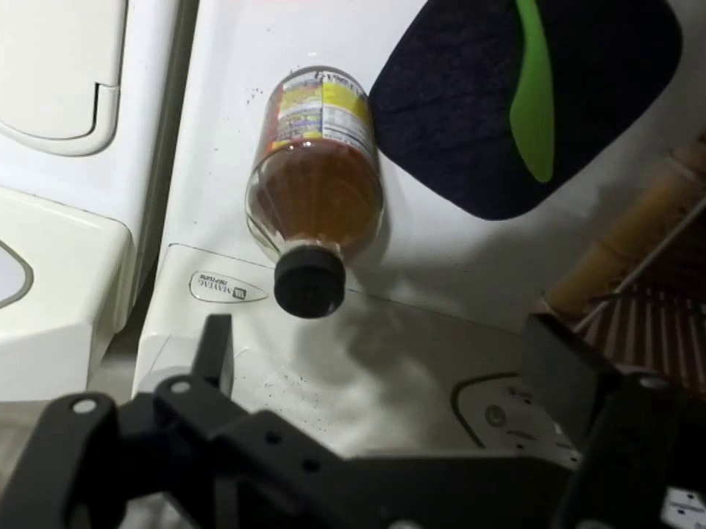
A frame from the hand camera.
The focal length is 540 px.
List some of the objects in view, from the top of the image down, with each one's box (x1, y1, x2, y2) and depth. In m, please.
green plastic spatula: [510, 0, 555, 183]; 0.345 m
brown liquid bottle: [246, 67, 383, 318]; 0.258 m

